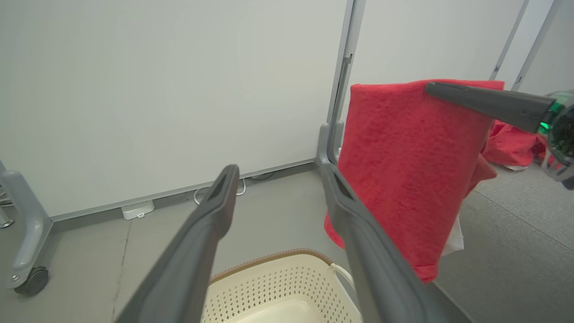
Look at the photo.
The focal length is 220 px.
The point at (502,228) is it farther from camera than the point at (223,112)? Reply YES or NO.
NO
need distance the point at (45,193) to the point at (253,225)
approx. 22.8 in
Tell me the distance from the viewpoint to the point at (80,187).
approx. 23.2 in
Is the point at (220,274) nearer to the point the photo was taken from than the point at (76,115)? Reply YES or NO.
YES
